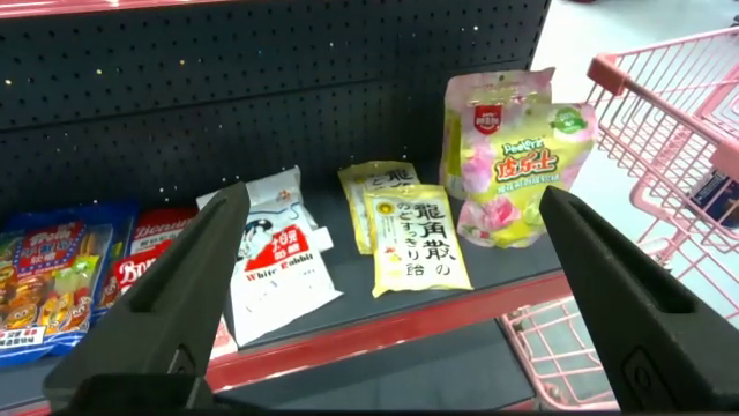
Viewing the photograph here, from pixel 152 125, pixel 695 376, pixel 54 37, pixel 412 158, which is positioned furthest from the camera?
pixel 412 158

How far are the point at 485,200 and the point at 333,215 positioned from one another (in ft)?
0.76

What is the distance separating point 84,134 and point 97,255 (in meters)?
0.17

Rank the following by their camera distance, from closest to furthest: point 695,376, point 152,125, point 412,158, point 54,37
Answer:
point 695,376, point 54,37, point 152,125, point 412,158

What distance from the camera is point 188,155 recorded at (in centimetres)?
56.9

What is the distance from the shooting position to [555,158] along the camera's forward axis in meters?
0.48

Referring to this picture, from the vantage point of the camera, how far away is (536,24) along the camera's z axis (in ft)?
1.92

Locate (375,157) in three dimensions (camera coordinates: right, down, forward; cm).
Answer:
(1.2, -10.3, 66.9)

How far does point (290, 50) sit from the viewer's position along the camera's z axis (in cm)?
51.2

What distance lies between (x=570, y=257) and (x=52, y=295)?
57.1cm

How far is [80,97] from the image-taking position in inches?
18.82

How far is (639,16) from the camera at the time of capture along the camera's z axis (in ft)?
9.24

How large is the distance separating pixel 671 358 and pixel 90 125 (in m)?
0.63

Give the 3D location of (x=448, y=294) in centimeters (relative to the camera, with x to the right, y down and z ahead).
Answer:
(10.5, 10.2, 49.9)

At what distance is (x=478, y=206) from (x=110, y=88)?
0.50m

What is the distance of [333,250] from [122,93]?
1.133ft

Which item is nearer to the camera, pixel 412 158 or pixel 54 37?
pixel 54 37

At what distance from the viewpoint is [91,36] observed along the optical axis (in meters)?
0.44

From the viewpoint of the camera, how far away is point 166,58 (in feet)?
1.56

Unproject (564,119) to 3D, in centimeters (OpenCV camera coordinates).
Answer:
(24.2, -12.0, 46.6)

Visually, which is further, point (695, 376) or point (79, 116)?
point (79, 116)

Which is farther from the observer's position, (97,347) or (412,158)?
(412,158)

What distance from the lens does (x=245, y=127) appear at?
565 millimetres
